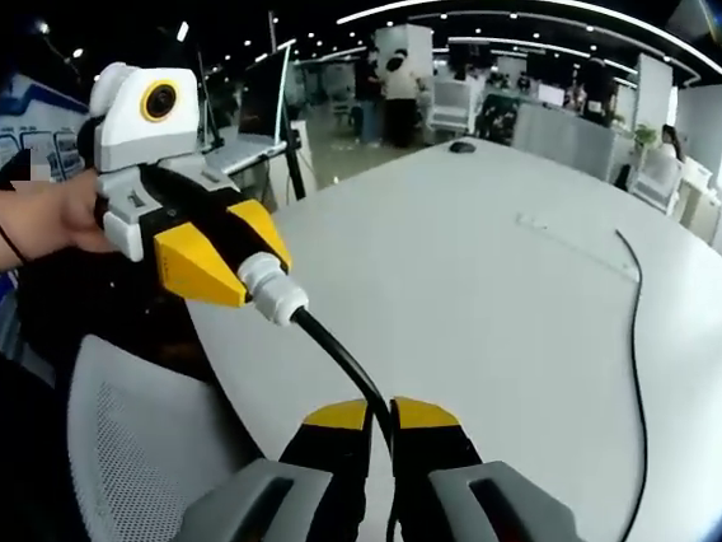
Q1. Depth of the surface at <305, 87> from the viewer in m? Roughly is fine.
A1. 4.23 m

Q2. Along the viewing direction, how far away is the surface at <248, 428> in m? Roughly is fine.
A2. 0.24 m

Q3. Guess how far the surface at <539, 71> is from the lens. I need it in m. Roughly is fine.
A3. 2.15 m

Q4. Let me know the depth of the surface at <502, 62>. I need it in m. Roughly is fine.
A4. 2.44 m

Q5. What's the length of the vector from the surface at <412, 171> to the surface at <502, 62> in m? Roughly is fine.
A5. 3.53 m

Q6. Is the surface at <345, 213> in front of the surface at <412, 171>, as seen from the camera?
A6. yep

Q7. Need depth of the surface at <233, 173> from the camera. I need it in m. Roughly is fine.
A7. 0.50 m

